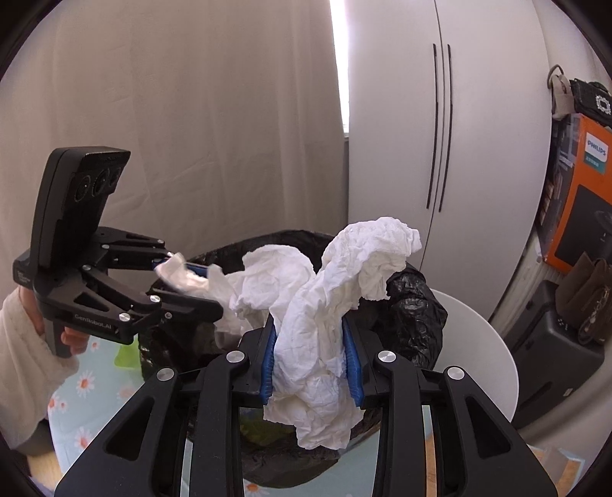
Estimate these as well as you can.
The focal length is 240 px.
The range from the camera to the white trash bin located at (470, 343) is 27.1 cm.
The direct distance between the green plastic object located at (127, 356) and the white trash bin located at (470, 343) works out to 55.4 cm.
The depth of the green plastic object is 28.8 cm.
